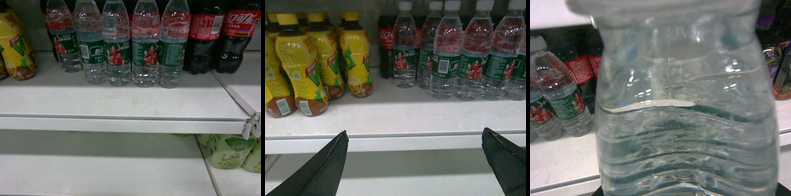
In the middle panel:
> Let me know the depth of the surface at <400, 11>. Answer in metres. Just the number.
0.404
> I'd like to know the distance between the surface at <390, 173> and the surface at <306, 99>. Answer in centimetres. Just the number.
33.7
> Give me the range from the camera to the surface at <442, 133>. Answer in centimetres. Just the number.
32.8
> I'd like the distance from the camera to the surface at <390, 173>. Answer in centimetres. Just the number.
51.6
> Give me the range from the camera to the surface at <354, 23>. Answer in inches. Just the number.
14.2
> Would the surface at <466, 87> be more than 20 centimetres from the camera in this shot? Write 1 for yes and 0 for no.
1
